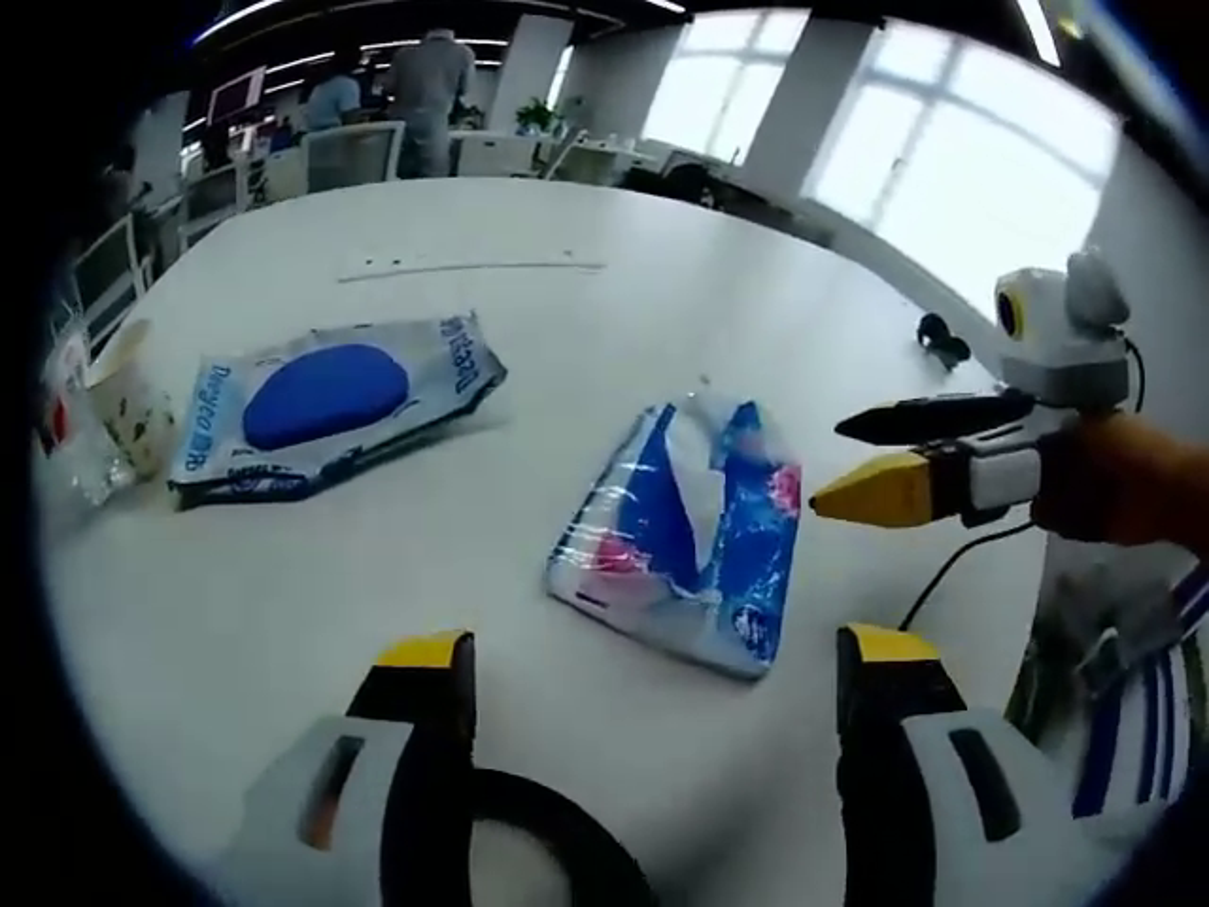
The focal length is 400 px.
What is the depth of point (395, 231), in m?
0.371
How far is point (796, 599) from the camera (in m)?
0.190
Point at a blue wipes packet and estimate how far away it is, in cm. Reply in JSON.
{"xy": [367, 376], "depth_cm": 18.8}
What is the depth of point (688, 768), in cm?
12.2
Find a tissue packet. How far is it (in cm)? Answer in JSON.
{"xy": [673, 552], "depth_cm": 14.7}
